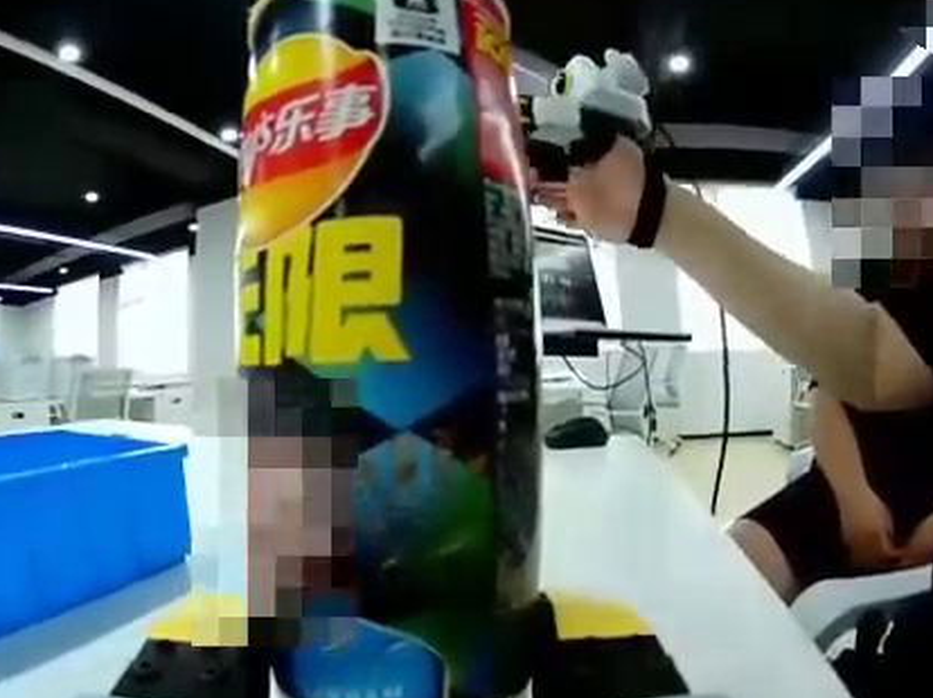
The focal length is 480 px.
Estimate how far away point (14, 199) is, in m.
3.35
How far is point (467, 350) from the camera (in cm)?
6.7
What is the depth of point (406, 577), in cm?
6.6
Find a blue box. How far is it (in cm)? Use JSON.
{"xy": [41, 505], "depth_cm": 16.5}
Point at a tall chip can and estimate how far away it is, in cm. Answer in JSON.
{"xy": [388, 302], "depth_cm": 6.6}
